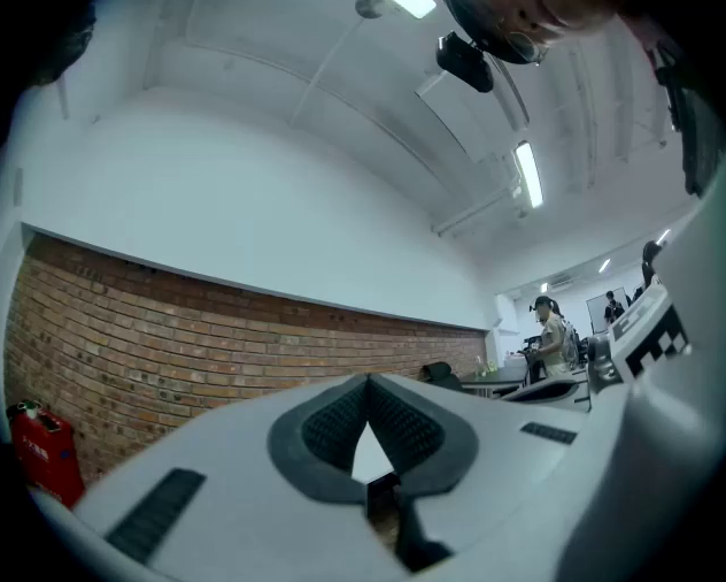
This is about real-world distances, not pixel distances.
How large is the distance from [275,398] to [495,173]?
9.901 feet

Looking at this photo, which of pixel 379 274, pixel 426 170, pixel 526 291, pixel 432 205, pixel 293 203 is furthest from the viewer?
pixel 526 291

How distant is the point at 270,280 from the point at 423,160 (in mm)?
1989

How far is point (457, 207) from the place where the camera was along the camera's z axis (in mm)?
2291

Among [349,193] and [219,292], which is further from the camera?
[349,193]

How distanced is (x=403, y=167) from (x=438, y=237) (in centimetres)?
107.7

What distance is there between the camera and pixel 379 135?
54.95 inches

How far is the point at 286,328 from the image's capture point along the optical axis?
2.999 feet

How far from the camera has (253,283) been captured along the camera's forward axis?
747 mm

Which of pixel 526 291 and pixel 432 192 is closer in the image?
pixel 432 192

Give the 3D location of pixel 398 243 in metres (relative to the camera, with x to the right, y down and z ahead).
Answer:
(0.334, -0.456, 1.603)

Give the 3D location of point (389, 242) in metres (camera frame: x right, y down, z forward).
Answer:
(0.244, -0.444, 1.526)

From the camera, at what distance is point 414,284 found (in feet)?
5.11

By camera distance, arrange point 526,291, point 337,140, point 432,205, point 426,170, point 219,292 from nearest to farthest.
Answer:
point 219,292 < point 337,140 < point 426,170 < point 432,205 < point 526,291

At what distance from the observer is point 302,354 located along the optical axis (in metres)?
0.92

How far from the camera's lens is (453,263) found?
2377 mm

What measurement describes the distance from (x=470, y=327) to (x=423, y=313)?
3.915 feet

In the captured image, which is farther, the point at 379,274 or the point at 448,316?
the point at 448,316

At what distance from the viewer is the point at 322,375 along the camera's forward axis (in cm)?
94.8

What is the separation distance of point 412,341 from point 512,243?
10.373ft

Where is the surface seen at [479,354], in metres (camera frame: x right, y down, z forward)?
(1.941, 1.068, 2.475)

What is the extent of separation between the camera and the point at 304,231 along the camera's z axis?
1008mm

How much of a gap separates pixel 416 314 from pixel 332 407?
146.2 cm
